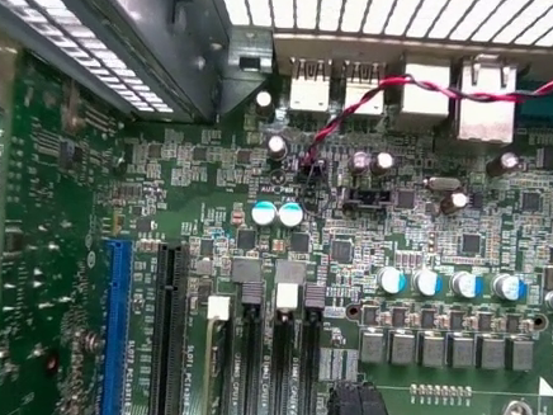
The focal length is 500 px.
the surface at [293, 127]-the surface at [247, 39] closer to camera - The surface at [247, 39]
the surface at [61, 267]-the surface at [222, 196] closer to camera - The surface at [61, 267]
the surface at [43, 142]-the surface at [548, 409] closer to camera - The surface at [43, 142]
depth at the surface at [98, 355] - 0.16 metres
